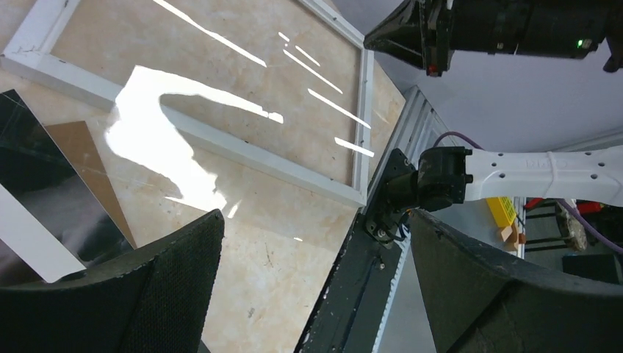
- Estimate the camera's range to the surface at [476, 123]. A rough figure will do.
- 30 in or so.
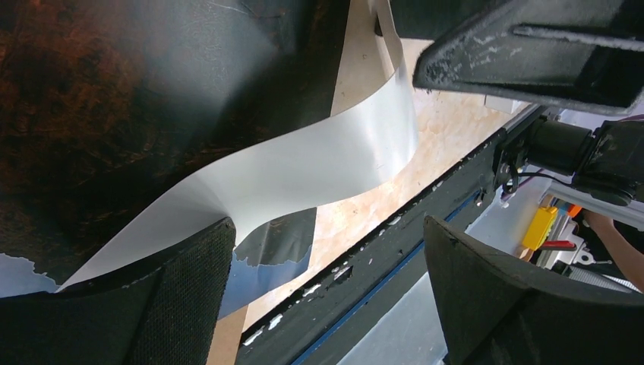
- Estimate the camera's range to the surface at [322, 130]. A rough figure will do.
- 6 in or so.
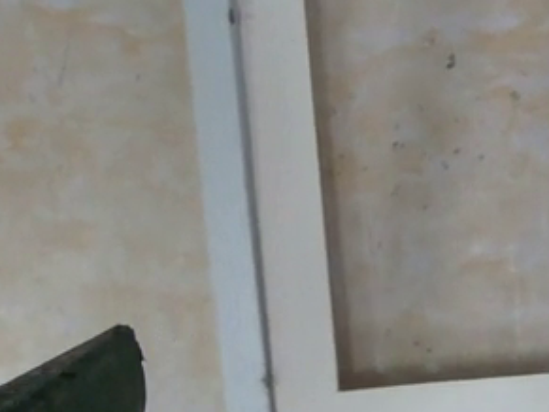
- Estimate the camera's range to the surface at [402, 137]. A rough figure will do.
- 13 in or so.
